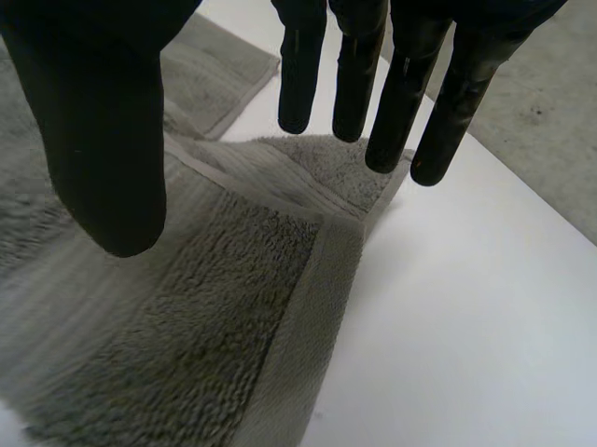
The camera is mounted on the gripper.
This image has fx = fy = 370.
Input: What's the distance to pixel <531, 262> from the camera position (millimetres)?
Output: 414 millimetres, roughly.
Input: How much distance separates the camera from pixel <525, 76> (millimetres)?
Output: 493 millimetres or so.
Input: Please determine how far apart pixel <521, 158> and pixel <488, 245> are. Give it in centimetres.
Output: About 20 centimetres.
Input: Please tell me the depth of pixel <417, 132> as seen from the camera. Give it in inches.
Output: Estimated at 20 inches.
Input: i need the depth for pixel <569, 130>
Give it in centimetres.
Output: Somewhere near 48 centimetres.
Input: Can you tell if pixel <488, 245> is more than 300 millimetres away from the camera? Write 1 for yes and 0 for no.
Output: 1
